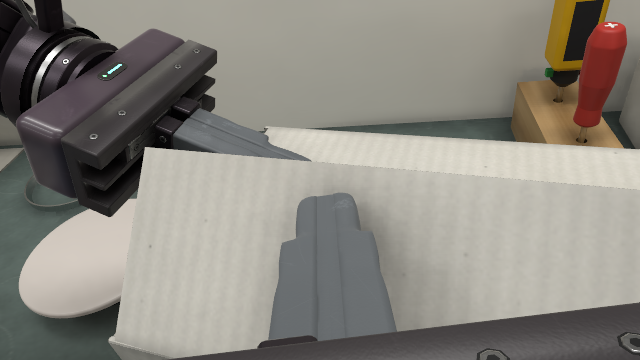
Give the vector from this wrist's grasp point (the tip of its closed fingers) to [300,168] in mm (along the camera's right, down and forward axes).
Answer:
(-11, -19, 12)

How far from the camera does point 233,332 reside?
0.18m

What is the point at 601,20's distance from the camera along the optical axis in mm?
459

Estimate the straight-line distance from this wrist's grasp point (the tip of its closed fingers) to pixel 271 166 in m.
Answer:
0.03

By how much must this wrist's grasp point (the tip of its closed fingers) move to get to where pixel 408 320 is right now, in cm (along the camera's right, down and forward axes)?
(2.8, 3.5, -0.7)

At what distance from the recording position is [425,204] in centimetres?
15.9

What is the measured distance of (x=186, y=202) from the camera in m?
0.19

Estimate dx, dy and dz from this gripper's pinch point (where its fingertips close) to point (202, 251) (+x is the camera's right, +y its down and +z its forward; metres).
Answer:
(-0.052, 0.015, 0.022)

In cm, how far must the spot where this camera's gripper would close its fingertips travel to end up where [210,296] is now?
6.1

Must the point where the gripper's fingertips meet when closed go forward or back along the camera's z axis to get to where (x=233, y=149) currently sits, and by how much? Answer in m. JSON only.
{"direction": "forward", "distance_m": 0.076}

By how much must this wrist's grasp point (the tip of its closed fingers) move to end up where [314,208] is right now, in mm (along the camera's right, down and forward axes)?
(-5, -5, -14)

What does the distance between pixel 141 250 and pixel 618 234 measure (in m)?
0.18

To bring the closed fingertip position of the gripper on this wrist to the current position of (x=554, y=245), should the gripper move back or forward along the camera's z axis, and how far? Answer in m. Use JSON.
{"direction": "back", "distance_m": 0.019}

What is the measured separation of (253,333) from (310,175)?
0.214 feet

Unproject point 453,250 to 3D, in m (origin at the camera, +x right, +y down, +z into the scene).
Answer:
(0.046, 0.024, 0.154)

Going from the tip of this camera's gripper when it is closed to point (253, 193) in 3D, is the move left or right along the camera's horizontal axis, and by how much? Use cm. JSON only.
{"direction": "left", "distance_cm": 3.0}

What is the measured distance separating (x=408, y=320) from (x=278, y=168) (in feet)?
0.25

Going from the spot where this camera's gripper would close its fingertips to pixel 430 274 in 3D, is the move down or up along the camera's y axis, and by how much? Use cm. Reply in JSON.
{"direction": "down", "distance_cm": 1.9}

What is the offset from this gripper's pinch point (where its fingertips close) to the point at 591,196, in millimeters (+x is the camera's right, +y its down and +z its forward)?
(84, -9, -20)

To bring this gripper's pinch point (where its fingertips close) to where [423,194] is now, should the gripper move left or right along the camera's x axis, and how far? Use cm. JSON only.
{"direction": "right", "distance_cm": 3.4}
